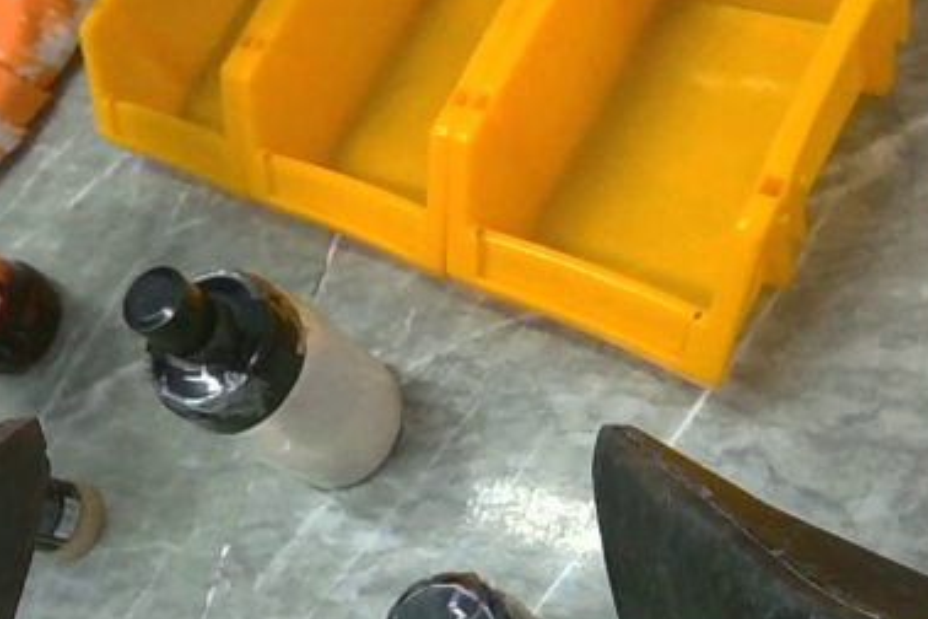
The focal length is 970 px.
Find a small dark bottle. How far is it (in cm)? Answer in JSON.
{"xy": [249, 362], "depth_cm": 33.8}
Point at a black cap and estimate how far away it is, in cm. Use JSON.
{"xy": [168, 308], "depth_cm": 31.9}
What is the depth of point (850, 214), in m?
0.372
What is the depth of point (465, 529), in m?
0.396
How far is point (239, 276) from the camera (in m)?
0.354
